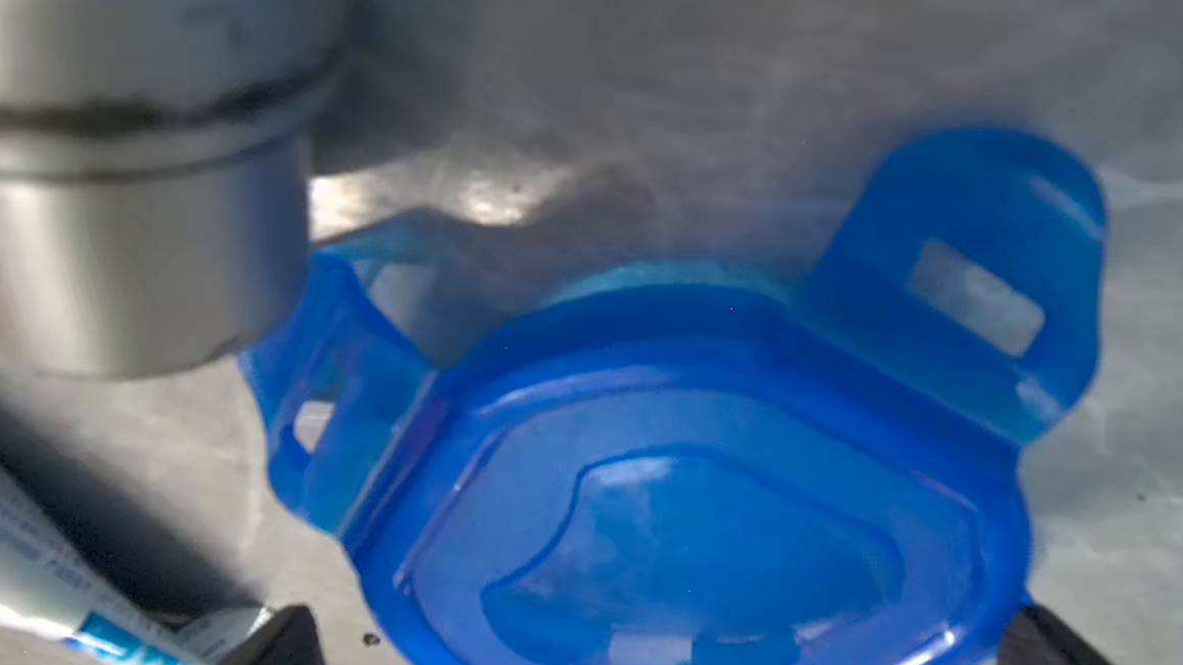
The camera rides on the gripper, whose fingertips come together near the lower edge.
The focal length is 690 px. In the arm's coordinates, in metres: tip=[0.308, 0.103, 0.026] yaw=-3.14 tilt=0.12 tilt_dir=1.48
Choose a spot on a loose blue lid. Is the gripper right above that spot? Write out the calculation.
Loose blue lid: at (689, 557)
Going straight down, the gripper lands at: (663, 615)
Error right in the image: about 0.003 m
Error up in the image: about 0.012 m
Image right, in the arm's axes = (cos(yaw), sin(yaw)) = (cos(-3.14), sin(-3.14)) = (-1.000, -0.002)
Image up, in the arm's axes = (-sin(yaw), cos(yaw)) = (0.002, -1.000)
Move = error right * image right + error up * image up = 0.003 * (-1.000, -0.002) + 0.012 * (0.002, -1.000) = (-0.003, -0.012) m
Goal = tip + move = (0.308, 0.103) + (-0.003, -0.012) = (0.305, 0.091) m
Length of the move = sqrt((-0.003)^2 + (-0.012)^2) = 0.012 m
Lined up (within 0.02 m)? 0.012 < 0.02, so yes
